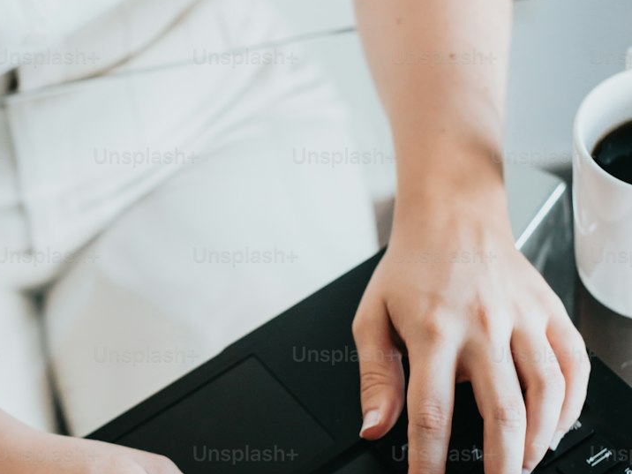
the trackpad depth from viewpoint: 777 mm
